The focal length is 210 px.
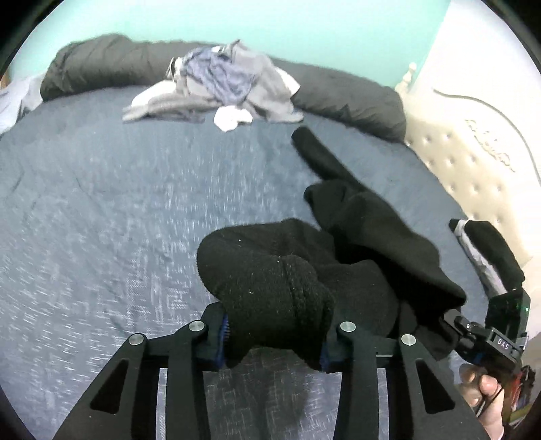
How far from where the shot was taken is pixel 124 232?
0.685 feet

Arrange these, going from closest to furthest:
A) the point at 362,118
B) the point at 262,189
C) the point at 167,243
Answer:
the point at 167,243 < the point at 262,189 < the point at 362,118

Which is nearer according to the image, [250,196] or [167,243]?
[167,243]

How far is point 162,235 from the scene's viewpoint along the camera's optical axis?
8.95 inches

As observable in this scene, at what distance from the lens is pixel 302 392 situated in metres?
0.170

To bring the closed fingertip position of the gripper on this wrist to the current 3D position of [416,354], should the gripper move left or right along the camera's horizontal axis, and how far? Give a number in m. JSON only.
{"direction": "right", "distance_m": 0.054}

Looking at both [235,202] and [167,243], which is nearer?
[167,243]

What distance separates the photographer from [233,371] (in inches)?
6.66

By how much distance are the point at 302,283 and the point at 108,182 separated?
321 mm

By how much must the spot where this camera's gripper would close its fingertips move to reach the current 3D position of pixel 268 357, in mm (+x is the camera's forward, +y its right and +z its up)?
(58, -3, -97)

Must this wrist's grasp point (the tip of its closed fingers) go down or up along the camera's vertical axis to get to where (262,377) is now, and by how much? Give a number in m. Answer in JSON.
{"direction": "down", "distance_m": 0.113}

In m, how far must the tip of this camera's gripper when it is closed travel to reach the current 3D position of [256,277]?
0.038

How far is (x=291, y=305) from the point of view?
0.086 metres

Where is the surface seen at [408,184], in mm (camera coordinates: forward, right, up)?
(645, 511, 173)

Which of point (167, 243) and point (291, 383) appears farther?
point (167, 243)

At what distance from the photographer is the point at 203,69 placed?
483mm

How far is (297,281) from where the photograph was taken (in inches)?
3.61

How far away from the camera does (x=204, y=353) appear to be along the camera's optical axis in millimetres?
65

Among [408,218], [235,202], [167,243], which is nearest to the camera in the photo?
[167,243]

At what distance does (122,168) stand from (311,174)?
37.5cm

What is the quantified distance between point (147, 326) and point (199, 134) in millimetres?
391

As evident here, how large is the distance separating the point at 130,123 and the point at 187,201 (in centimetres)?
32.1

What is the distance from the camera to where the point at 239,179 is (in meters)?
0.343

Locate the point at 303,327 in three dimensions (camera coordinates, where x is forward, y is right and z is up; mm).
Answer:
(82, 14, -42)

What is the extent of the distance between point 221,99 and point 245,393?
2.218ft

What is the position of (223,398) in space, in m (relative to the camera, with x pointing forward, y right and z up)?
(0.147, -0.046, -0.159)

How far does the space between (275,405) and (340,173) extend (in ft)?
1.361
